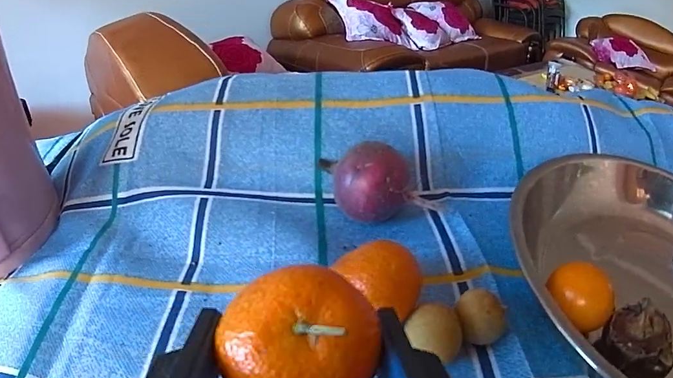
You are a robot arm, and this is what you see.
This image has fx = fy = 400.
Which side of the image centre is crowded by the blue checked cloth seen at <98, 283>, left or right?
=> left
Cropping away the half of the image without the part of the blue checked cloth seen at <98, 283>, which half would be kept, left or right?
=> left
